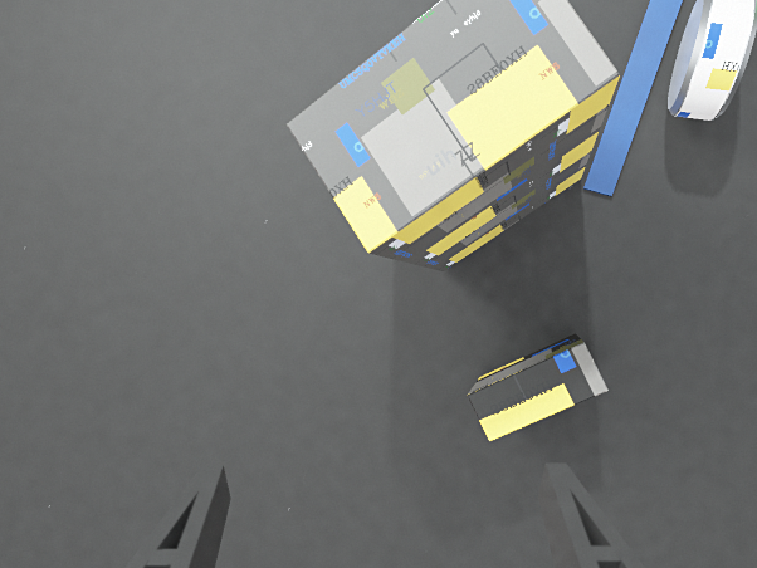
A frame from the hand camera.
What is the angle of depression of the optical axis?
75°
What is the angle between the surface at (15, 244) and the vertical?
90°
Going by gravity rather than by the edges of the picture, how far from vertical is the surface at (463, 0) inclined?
90°
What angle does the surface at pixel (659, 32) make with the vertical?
90°
